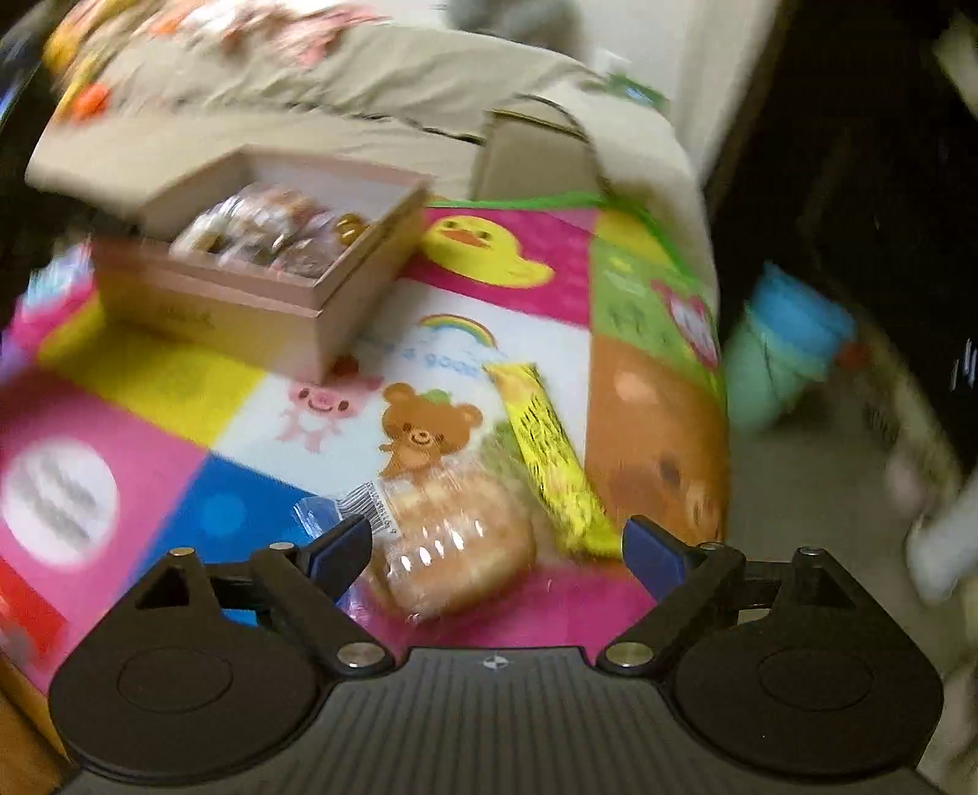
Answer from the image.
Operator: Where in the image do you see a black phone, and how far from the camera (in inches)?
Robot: black phone not visible
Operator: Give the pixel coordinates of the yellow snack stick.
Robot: (x=550, y=452)
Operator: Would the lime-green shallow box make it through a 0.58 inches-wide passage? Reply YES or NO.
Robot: not in this picture
